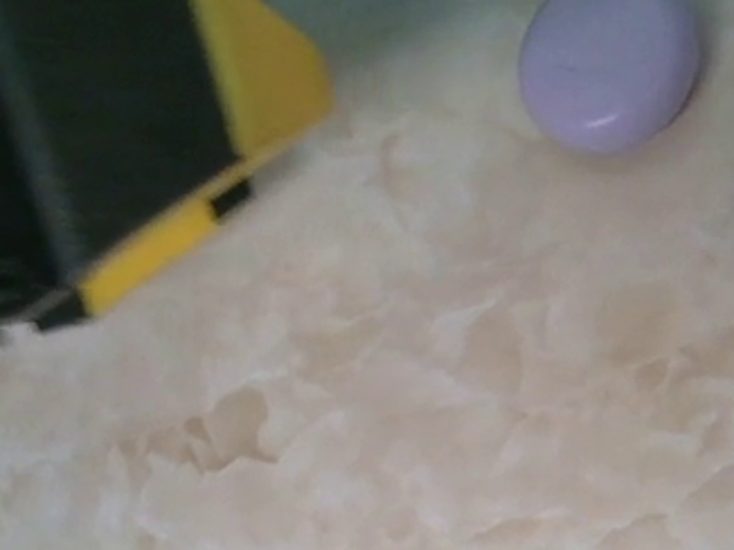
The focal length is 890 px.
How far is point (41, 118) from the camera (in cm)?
14.0
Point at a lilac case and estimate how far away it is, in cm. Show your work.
Location: (611, 55)
Edges: (528, 114), (695, 3)
Size in pixels = sqrt((695 - 528)^2 + (114 - 3)^2) = 201 px
True size ≈ 5.0 cm
Distance from the camera = focal length * true size / size in pixels = 890 * 5.0 / 201 = 22.1 cm
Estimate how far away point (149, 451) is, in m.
0.329
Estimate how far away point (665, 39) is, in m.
0.220
